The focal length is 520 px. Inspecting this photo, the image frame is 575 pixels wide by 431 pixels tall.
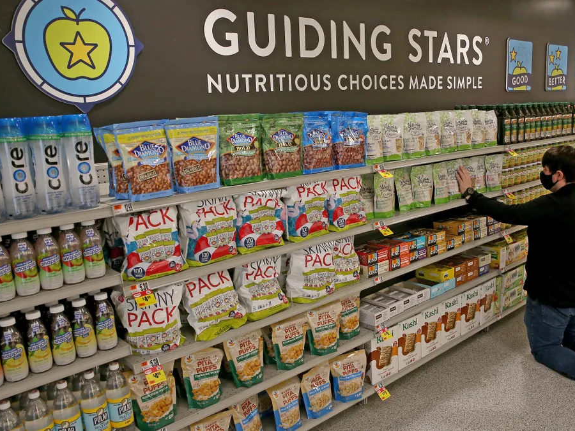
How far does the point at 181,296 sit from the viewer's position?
247cm

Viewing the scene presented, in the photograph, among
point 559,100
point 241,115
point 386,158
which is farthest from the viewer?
point 559,100

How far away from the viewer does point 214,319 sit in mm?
2565

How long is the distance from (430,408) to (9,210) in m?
2.69

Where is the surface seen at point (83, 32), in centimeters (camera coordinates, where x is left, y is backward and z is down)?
(97, -254, -87)

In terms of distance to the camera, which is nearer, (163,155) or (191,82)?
(163,155)

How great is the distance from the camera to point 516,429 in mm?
3034

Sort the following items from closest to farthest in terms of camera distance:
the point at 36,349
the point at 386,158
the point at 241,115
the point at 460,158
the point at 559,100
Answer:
the point at 36,349, the point at 241,115, the point at 386,158, the point at 460,158, the point at 559,100

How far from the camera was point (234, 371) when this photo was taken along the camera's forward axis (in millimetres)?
2743

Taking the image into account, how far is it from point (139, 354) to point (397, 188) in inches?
77.2

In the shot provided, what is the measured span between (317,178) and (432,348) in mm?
1779

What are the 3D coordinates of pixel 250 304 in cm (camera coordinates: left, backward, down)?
(19, -271, 47)

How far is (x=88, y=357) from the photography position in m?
2.20

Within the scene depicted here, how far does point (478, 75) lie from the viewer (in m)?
4.76

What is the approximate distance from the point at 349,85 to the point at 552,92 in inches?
136

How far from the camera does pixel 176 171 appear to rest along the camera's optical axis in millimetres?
2376

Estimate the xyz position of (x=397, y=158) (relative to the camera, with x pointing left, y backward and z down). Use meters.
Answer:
(-0.72, -3.35, -0.38)

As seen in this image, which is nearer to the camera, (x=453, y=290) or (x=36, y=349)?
(x=36, y=349)

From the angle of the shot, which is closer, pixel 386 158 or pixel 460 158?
pixel 386 158

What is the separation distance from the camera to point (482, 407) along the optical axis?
3277 mm

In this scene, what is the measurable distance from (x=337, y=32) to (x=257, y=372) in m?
2.34

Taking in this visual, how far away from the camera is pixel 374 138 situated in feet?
10.4

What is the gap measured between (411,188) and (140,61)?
6.31 feet
